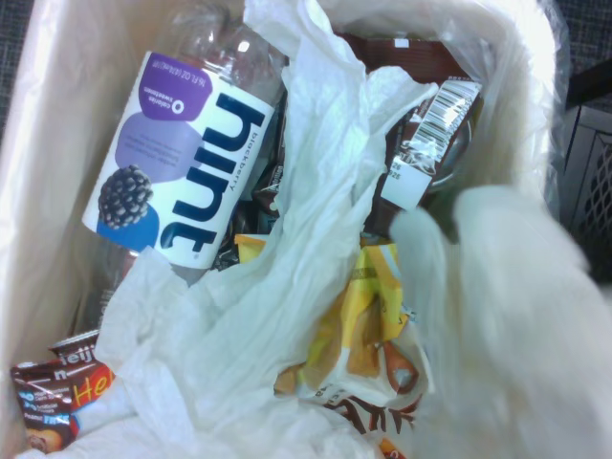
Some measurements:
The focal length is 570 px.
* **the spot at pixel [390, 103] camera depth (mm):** 247
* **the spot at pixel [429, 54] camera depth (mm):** 257
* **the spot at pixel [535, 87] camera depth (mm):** 226
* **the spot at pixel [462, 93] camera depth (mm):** 247
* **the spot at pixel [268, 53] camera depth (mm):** 255
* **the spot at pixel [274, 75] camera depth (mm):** 257
